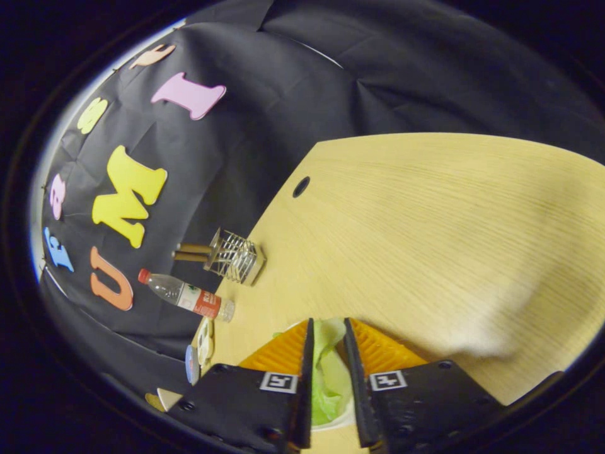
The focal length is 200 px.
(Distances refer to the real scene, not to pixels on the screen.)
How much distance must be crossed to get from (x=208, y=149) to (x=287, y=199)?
405 millimetres

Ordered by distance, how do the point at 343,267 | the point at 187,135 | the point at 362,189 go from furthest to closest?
the point at 187,135
the point at 362,189
the point at 343,267

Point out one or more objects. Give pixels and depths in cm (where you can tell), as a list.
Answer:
- wooden table (428, 239): 13.1 cm
- clear plastic bottle (188, 295)
- leafy greens (328, 372)
- wire-frame holder (234, 256)

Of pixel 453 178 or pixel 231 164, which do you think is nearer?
pixel 453 178

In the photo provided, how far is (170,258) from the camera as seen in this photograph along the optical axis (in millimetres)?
667

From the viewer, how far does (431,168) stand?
0.160 meters

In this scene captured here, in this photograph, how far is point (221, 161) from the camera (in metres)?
0.629

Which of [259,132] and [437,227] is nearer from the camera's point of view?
[437,227]

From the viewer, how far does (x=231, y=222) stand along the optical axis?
708mm

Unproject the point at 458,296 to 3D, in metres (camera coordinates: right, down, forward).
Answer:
(0.095, 0.051, 0.092)

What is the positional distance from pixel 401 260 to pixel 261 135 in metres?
0.673

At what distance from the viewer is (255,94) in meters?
0.563

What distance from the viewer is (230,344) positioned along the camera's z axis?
1.128 ft

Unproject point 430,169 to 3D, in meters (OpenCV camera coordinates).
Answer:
(0.121, -0.065, 0.160)

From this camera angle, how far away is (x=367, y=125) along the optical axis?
0.691 m

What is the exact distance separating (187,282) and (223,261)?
522mm

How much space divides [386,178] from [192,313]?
94.7cm

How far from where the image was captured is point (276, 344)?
0.100 metres
